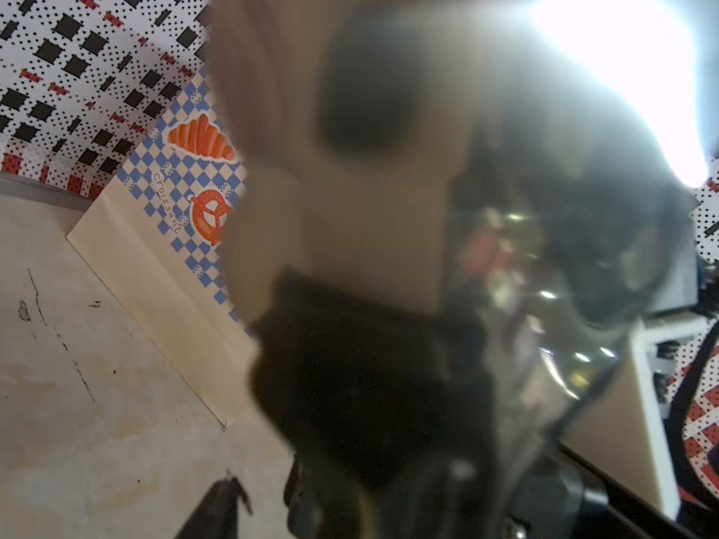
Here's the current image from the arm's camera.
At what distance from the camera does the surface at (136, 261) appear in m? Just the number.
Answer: 0.461
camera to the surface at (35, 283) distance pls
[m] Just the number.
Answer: 0.398
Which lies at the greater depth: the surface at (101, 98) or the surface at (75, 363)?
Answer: surface at (101, 98)
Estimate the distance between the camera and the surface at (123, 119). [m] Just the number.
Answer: 0.536
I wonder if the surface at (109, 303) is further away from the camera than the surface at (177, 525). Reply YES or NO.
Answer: YES
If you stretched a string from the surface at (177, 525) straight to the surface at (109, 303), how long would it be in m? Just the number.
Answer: 0.230
